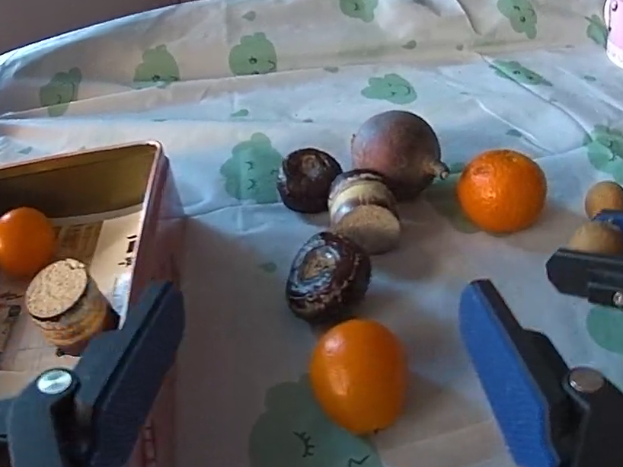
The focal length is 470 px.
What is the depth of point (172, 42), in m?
0.42
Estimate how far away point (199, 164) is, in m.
0.30
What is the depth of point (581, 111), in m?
0.32
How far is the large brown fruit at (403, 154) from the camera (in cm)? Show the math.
Physical size ≈ 4.9 cm
Edge pixels: (359, 127), (440, 177)
Apparent size = √((440 − 359)² + (177 − 127)²) = 95 px
Depth = focal length × physical size ÷ apparent size = 470 × 4.9 ÷ 95 = 24.2 cm
